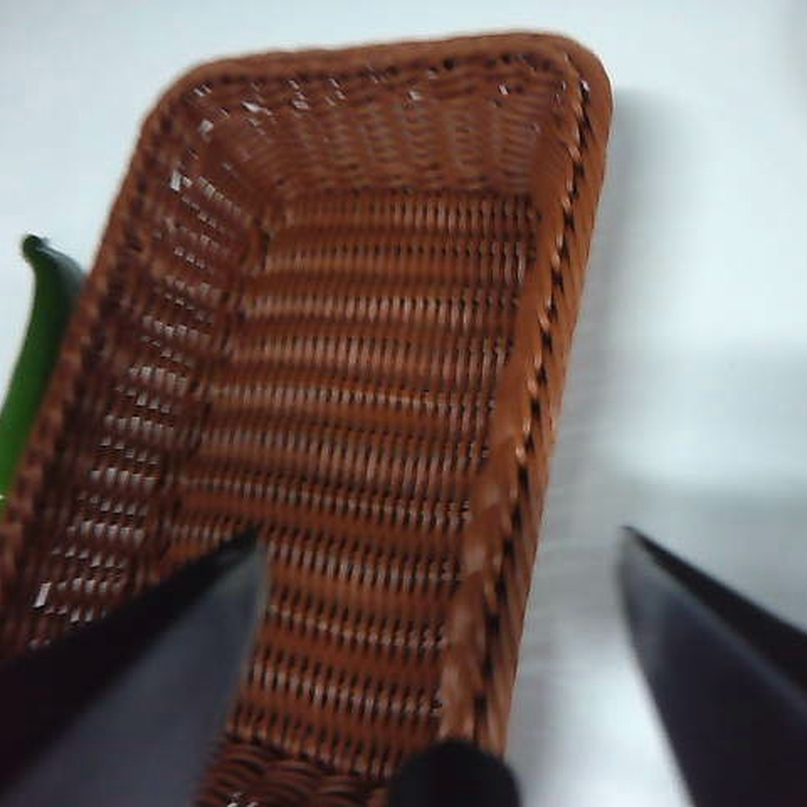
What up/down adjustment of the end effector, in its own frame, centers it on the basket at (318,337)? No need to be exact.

0.02 meters down

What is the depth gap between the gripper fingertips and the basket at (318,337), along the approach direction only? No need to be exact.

0.22 meters

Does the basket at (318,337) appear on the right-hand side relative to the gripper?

Nope

